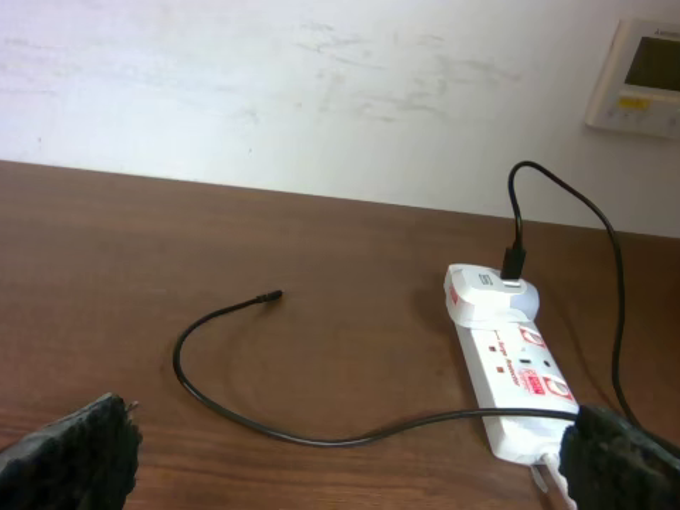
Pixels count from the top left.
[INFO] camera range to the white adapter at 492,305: 358 mm
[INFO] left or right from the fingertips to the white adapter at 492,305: right
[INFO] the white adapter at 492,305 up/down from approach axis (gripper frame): 114 mm down
